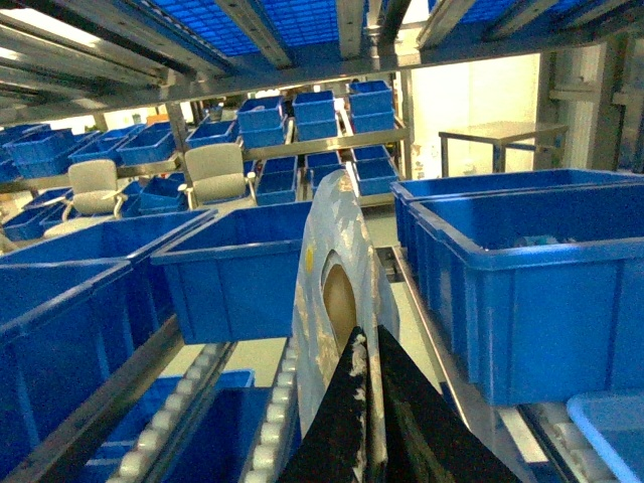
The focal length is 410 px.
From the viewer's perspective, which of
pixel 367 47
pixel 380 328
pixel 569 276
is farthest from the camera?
pixel 367 47

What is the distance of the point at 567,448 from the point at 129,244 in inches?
41.88

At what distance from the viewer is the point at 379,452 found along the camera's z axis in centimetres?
7.2

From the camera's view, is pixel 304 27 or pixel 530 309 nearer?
pixel 530 309

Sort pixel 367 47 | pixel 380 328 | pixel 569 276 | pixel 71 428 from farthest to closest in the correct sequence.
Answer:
pixel 367 47
pixel 71 428
pixel 569 276
pixel 380 328

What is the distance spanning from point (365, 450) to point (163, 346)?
69.9 centimetres

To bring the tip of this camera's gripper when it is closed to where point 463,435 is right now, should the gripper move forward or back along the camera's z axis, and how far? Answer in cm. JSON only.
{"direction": "back", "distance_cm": 3.5}

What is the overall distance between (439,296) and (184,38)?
0.605m

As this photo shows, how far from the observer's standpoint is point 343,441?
2.51 inches

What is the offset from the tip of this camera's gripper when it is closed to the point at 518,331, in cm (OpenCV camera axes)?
(18.0, 6.2, 30.9)

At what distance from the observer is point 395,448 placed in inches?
3.05

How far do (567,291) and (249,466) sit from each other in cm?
38.0

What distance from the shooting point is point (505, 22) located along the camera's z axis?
782 mm

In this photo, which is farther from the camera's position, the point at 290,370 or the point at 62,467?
the point at 290,370

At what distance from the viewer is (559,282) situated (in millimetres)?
392

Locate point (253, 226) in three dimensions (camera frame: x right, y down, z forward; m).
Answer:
(-0.211, -0.058, 1.073)

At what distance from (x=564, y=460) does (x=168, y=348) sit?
601 mm

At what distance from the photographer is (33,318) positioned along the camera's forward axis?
1.454 feet

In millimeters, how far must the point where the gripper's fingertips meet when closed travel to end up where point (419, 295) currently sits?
674

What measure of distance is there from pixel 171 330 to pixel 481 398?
539 mm

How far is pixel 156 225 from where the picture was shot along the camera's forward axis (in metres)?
1.074

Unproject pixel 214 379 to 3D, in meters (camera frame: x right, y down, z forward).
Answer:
(-0.191, 0.212, 0.650)

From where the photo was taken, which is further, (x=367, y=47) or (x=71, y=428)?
(x=367, y=47)

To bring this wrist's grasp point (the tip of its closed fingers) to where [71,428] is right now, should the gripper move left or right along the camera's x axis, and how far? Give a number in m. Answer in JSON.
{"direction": "left", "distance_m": 0.326}

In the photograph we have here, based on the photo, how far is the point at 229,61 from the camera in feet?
2.890

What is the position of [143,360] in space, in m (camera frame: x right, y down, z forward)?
(-0.302, 0.179, 0.640)

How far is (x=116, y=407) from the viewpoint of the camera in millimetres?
548
